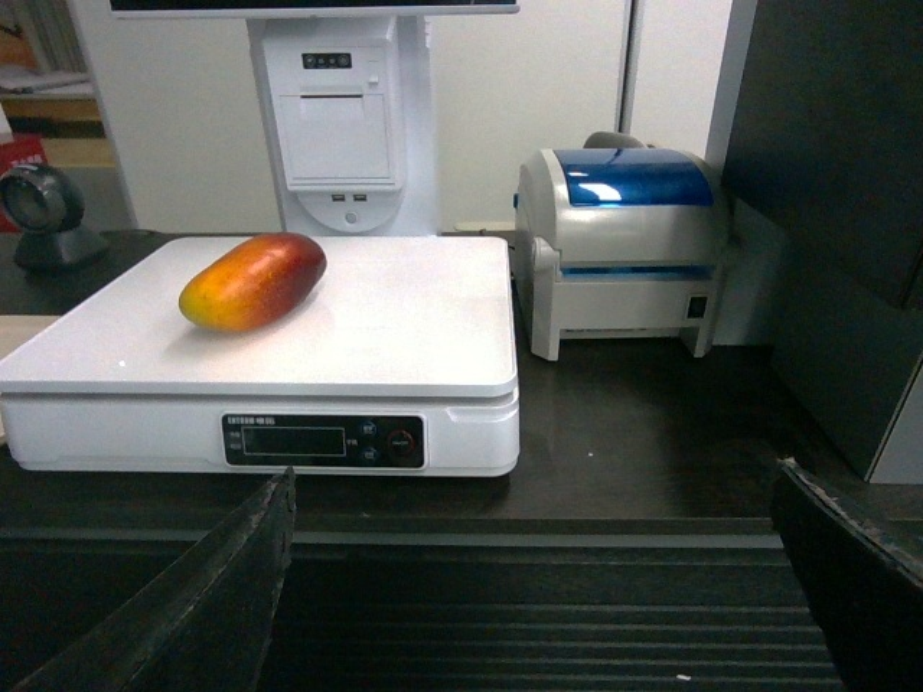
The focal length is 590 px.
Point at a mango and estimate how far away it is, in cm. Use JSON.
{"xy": [254, 281], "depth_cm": 40.7}
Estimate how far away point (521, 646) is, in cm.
43.9
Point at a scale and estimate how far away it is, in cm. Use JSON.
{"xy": [418, 317], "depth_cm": 45.1}
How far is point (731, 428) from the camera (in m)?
0.470
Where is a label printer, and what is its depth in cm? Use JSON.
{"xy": [635, 247], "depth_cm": 50.5}
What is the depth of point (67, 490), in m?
0.410
